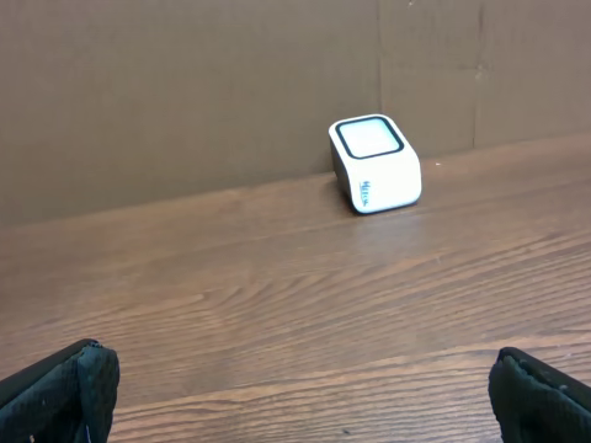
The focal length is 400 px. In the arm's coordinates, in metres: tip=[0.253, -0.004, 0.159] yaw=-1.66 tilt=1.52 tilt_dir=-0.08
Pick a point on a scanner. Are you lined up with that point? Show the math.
Scanner: pixel (373, 165)
Spot straight below the gripper: below the image
Error right in the image ~ 0.073 m
Error up in the image ~ 0.375 m
Image right, in the arm's axes = (cos(yaw), sin(yaw)) = (cos(-1.66), sin(-1.66)) = (-0.089, -0.996)
Image up, in the arm's axes = (-sin(yaw), cos(yaw)) = (0.996, -0.089)
Move = error right * image right + error up * image up = 0.073 * (-0.089, -0.996) + 0.375 * (0.996, -0.089) = (0.367, -0.106) m
Target = tip + move = (0.253, -0.004) + (0.367, -0.106) = (0.620, -0.110) m
Length of the move = sqrt(0.367**2 + (-0.106)**2) = 0.382 m
Lined up (within 0.02 m)? 0.382 >= 0.02, so no
